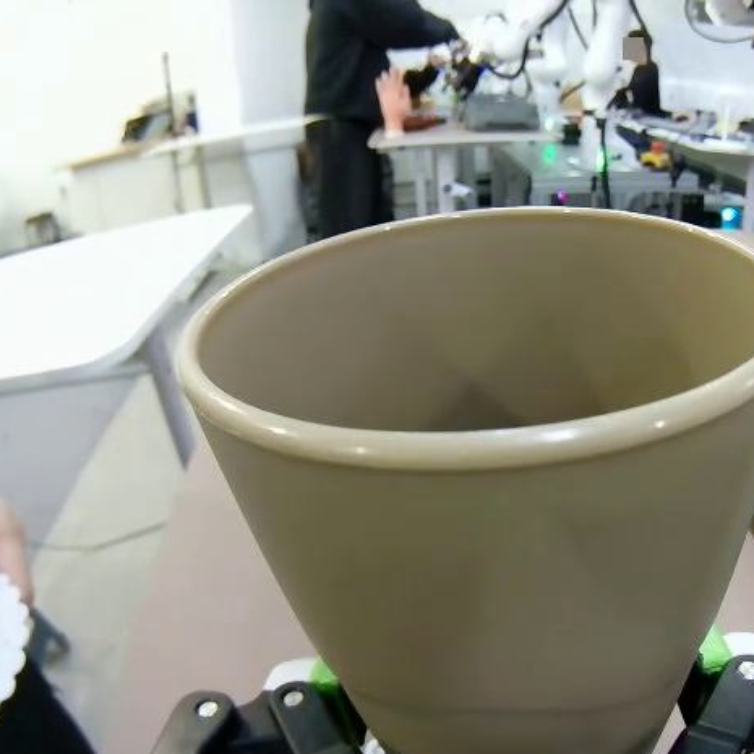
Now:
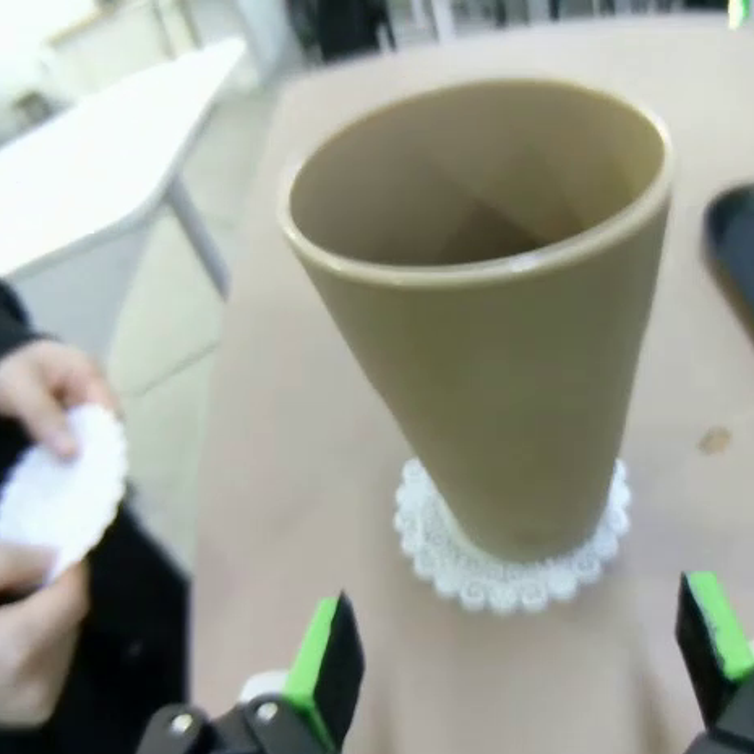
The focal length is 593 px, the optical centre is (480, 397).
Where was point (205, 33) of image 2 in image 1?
[216, 193]
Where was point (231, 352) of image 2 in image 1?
[169, 547]
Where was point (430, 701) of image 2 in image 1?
out of view
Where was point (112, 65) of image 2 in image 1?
[124, 209]
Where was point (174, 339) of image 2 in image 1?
[134, 502]
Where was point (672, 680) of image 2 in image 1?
out of view
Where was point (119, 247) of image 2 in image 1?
[97, 394]
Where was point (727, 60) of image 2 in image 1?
hidden
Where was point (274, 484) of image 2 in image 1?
hidden
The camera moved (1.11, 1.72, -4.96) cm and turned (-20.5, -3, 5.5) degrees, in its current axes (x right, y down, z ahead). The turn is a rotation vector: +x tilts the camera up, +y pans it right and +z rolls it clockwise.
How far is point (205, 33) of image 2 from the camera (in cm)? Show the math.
Same point in image 1: (216, 193)
Lens distortion: too large to triangulate
Depth: about 269.8 cm
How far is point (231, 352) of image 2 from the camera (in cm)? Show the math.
Same point in image 1: (169, 547)
Lens distortion: too large to triangulate
Depth: about 32.1 cm
